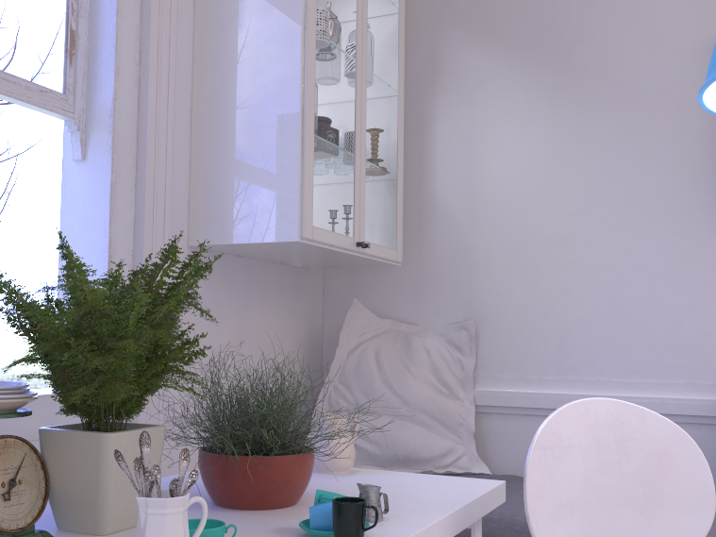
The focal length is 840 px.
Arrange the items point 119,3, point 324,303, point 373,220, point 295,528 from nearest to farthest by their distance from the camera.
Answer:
point 295,528
point 119,3
point 373,220
point 324,303

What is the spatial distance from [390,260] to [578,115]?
2.83ft

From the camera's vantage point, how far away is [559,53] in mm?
3109

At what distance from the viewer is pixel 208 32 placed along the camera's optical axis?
260 cm

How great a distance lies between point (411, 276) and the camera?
3.27 m

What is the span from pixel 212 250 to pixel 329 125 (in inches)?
21.6

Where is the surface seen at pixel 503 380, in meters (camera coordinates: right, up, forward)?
(0.53, -0.41, 3.08)

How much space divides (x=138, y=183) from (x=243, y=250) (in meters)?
0.43

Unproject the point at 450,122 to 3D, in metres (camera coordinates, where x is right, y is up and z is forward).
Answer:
(0.36, 0.57, 3.26)

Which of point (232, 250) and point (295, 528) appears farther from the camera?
point (232, 250)

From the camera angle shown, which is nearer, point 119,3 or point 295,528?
point 295,528

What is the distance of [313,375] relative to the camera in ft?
10.9

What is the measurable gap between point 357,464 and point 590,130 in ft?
4.79

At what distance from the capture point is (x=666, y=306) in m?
2.88

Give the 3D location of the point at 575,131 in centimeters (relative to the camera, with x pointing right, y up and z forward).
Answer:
(79, 50, 306)

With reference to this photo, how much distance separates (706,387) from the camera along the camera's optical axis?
2.80 m

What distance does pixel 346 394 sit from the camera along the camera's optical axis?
307cm

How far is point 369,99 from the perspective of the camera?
9.49 feet

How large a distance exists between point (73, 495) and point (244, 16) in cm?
164

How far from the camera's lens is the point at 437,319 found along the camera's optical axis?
3.21 m

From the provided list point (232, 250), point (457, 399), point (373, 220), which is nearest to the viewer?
point (232, 250)

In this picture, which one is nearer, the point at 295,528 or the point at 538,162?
the point at 295,528

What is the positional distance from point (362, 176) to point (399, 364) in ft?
2.41
